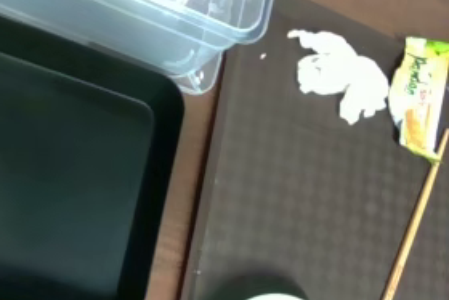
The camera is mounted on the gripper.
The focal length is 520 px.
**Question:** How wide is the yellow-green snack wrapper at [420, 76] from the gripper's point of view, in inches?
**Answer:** 2.1 in.

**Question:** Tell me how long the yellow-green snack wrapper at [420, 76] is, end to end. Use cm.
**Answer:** 11.7 cm.

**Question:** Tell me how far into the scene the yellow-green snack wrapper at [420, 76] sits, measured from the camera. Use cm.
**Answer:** 52.0 cm.

